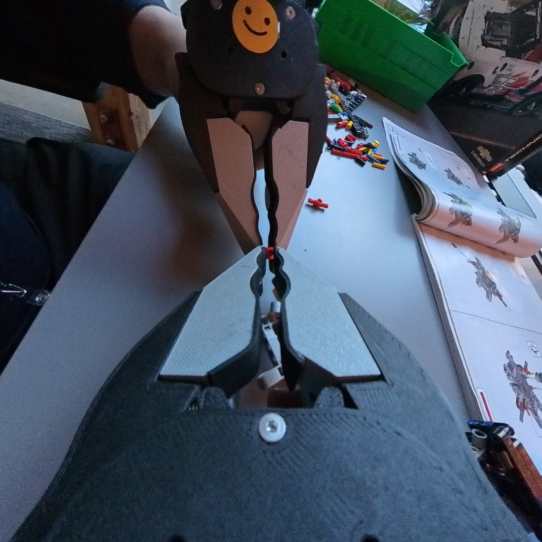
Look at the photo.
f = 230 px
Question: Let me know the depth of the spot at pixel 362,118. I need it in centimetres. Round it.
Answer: 41 centimetres.

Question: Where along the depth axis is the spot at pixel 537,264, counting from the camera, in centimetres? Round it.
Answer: 37 centimetres.

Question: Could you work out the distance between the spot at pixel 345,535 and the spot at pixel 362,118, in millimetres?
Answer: 512 millimetres.

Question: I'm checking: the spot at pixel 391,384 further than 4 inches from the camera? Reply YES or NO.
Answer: NO.

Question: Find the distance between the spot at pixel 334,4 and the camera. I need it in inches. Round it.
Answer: 16 inches.

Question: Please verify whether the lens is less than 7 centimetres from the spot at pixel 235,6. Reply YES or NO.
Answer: NO.

